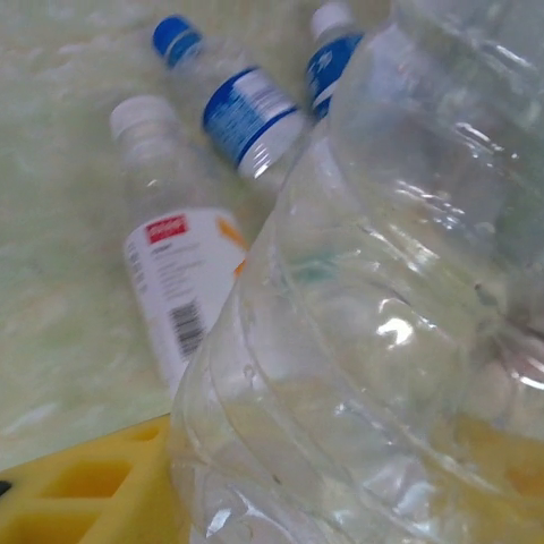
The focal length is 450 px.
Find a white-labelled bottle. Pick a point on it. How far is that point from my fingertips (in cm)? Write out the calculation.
Where the fingertips would meet: pixel (311, 410), depth ≈ 9.5 cm
White-labelled bottle: pixel (254, 124), depth ≈ 27.6 cm
Ahead = object depth - fingertip depth = 27.6 - 9.5 = 18.1 cm
Right of the fingertips ≈ -3.3 cm
Down from the fingertips ≈ -12.1 cm
Distance = √(ahead² + right² + down²) = √(18.1² + (-3.3)² + (-12.1)²) = 22.0 cm
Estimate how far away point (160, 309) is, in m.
0.229
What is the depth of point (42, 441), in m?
0.247
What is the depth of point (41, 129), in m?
0.293
